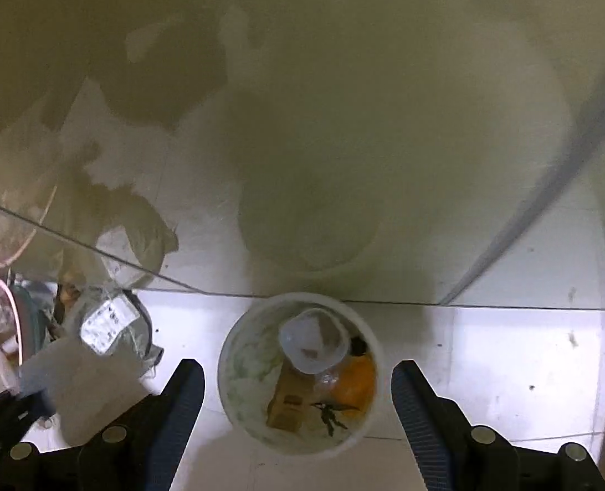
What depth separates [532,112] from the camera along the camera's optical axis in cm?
7.4

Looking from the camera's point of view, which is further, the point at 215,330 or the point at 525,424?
the point at 215,330

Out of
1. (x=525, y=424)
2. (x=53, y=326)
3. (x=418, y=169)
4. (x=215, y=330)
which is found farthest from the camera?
(x=53, y=326)

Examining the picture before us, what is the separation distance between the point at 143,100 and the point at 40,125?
0.162ft

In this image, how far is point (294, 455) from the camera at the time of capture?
0.31 m

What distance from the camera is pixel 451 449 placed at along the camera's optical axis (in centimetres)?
6.4

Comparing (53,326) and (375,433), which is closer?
(375,433)

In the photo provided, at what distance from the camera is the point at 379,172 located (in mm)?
126

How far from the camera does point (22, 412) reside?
5.15 inches

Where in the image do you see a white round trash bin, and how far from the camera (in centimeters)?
(230, 358), 36.9 centimeters

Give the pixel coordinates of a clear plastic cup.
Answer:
(313, 342)

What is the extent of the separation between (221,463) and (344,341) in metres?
0.34

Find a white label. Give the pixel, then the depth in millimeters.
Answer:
(113, 325), 553 millimeters

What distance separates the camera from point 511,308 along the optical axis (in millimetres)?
444

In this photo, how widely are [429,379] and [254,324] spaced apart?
0.904 feet

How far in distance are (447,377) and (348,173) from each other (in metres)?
0.43

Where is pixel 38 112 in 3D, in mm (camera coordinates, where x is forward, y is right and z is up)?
(86, -91, 50)

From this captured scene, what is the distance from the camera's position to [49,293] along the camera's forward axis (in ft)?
2.15

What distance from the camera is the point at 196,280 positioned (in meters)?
0.42

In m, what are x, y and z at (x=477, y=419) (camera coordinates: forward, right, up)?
(0.411, 0.266, -0.253)
